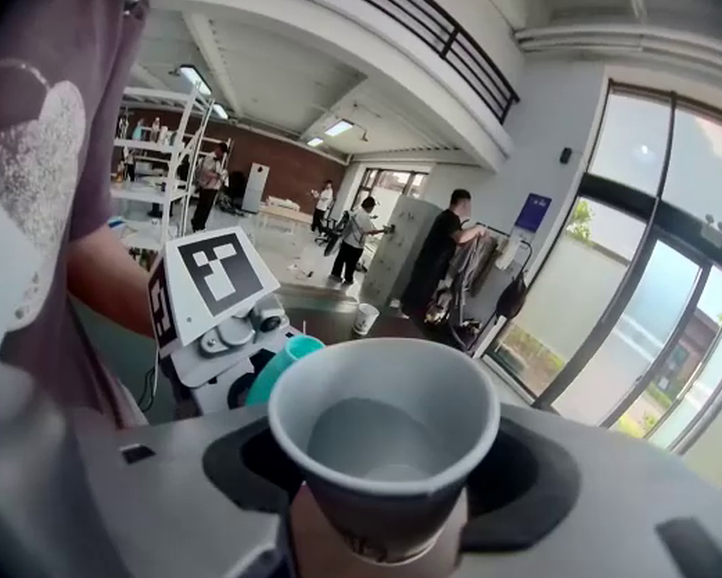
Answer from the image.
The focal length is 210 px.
Is pixel x=385, y=115 nearer than 1 metre to the camera or not? nope
What is the distance between the camera and pixel x=420, y=154, in meters? about 3.58 metres
Is it pixel x=319, y=130 or pixel x=527, y=381 that's farther from the camera? pixel x=319, y=130
Is pixel x=308, y=172 in excess of 3 metres from the lens? yep
